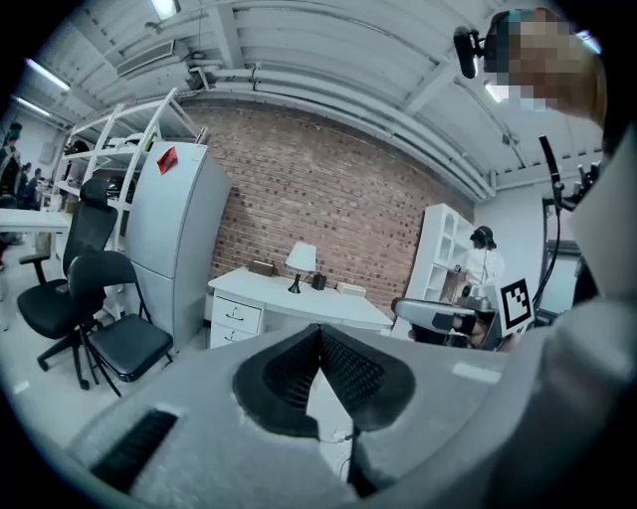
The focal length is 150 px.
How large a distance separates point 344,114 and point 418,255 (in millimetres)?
1787

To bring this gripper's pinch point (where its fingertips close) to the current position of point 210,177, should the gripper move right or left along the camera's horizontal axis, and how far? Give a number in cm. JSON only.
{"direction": "left", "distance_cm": 76.6}

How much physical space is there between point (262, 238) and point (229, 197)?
1.723 ft

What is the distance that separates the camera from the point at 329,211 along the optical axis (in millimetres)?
1473

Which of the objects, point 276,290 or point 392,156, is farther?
point 392,156

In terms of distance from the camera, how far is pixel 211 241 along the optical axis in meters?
1.156

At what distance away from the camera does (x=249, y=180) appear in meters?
1.317

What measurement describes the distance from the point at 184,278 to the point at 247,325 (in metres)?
0.574

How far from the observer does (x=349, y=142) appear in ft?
4.813

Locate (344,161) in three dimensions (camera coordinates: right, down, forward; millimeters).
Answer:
(276, -968, 1468)

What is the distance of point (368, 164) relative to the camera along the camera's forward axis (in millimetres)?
1518

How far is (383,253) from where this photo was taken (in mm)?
1610

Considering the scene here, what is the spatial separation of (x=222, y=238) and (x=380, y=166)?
1.871 m

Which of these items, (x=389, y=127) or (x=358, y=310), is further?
(x=389, y=127)

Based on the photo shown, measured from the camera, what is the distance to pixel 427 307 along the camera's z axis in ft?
0.497

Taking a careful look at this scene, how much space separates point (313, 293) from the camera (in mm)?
1193

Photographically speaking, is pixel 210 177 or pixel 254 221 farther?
pixel 254 221

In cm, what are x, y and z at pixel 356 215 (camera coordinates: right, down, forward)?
(39.3, -37.9, 152.5)

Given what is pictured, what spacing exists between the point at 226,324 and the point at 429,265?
1.901 meters

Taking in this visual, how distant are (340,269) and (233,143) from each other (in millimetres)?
1754

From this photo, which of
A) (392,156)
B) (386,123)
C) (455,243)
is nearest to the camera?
(386,123)

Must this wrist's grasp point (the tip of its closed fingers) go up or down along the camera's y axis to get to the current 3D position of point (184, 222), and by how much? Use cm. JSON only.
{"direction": "up", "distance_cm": 23.4}

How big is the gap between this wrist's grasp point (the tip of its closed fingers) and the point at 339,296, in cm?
126.2

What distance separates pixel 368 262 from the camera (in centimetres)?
158.3

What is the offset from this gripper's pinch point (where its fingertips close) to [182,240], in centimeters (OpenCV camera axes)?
(-87.0, -12.5, 65.2)

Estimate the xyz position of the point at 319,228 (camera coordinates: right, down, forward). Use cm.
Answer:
(0.9, -23.0, 146.7)

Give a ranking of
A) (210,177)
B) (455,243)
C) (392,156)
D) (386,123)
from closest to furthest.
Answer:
(210,177)
(386,123)
(455,243)
(392,156)
